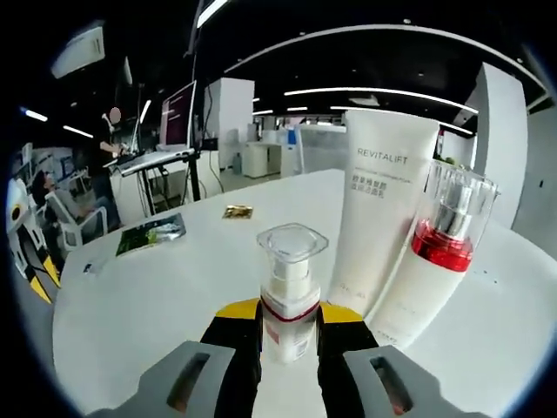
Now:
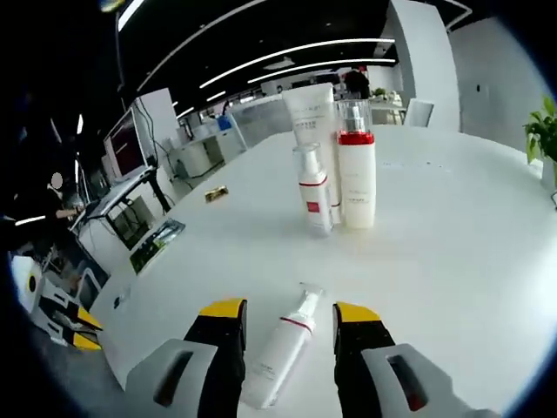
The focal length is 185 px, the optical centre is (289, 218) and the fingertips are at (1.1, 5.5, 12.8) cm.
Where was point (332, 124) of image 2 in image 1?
[413, 203]
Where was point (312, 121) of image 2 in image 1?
[380, 182]
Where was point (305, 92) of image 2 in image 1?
[389, 122]
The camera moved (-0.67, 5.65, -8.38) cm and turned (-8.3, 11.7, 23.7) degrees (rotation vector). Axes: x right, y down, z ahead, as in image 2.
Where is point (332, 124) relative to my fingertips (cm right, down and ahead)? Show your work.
In image 1: (413, 203)
Lens distortion: too large to triangulate
Depth ≈ 17.4 cm
Right of the camera ≈ 4.5 cm
Down from the camera ≈ -9.9 cm
From the fingertips = (right, down, depth) - fingertips = (4.5, -9.9, 17.4) - (1.1, 5.5, 12.8) = (3.4, -15.4, 4.6) cm
If I closed now, would that point be between the fingertips? no
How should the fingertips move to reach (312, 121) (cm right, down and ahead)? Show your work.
In image 1: (380, 182)
Lens distortion: too large to triangulate
Depth ≈ 17.8 cm
Right of the camera ≈ 2.4 cm
Down from the camera ≈ -10.4 cm
From the fingertips = (right, down, depth) - fingertips = (2.4, -10.4, 17.8) - (1.1, 5.5, 12.8) = (1.3, -15.9, 5.0) cm
If I closed now, would that point be between the fingertips? no
